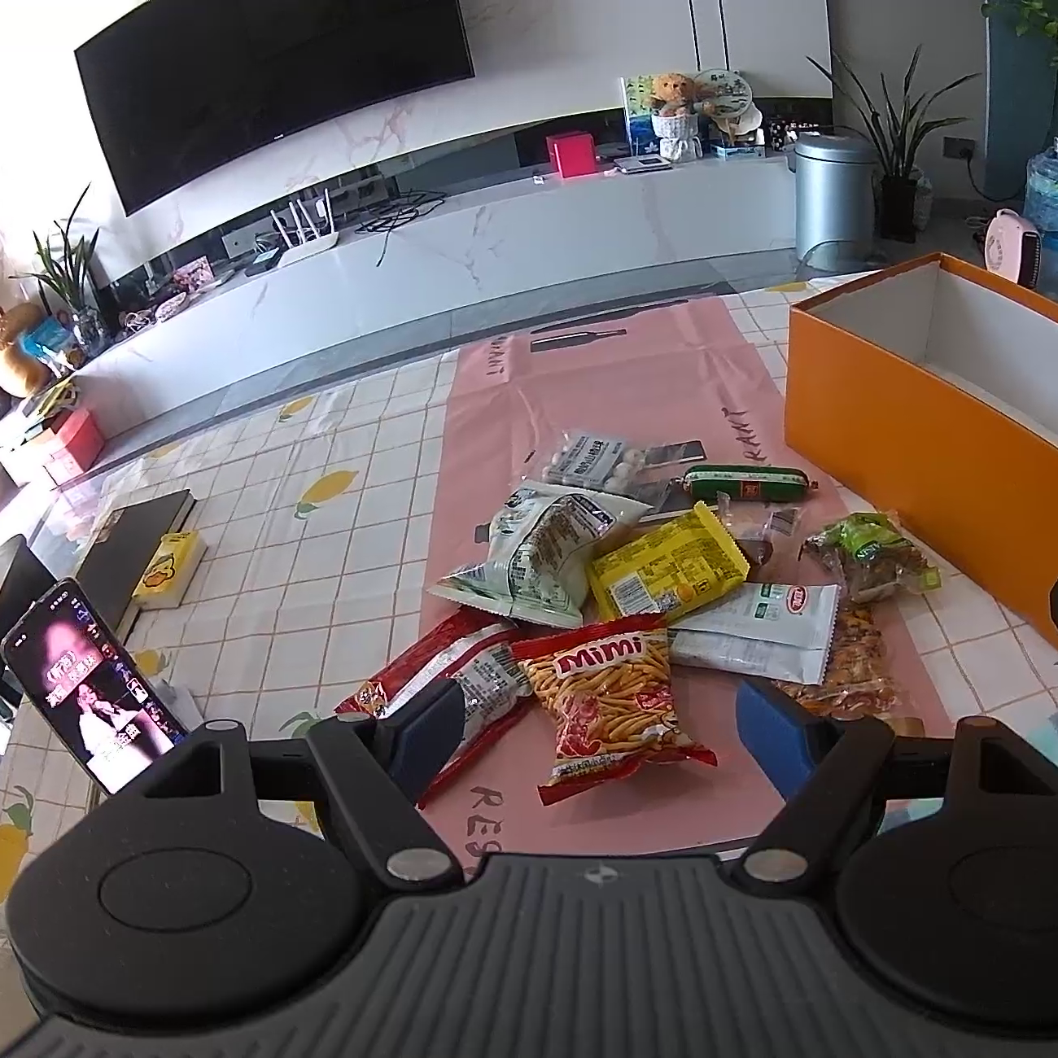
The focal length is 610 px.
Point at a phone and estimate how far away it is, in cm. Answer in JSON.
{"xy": [89, 688], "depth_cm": 24.4}
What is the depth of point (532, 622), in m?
0.356
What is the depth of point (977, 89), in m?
1.518
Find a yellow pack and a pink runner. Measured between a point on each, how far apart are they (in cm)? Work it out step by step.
Yellow pack: at (685, 563), depth ≈ 33.6 cm
Pink runner: at (671, 373), depth ≈ 52.9 cm
Difference in the image plane ≈ 16.5 cm
Depth difference = 52.9 − 33.6 = 19.3 cm
Distance = √(difference in the image plane² + depth difference²) = √(16.5² + 19.3²) = 25.4 cm
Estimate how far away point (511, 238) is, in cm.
158.8
